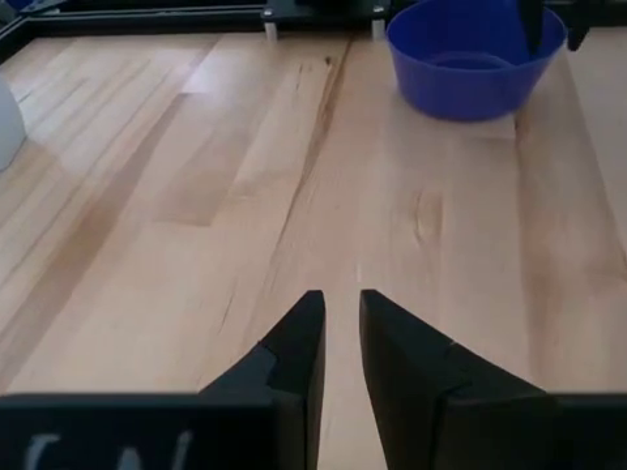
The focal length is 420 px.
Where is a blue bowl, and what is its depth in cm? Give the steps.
Location: (468, 72)
Opposite edges: (393, 60), (550, 60)
Apparent size = 550 - 393 = 157 px
Physical size ≈ 10.0 cm
Distance from the camera = focal length · physical size / apparent size = 420 · 10.0 / 157 = 26.8 cm
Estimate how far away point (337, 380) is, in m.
0.20
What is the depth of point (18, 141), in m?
0.35
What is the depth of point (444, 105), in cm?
29.9
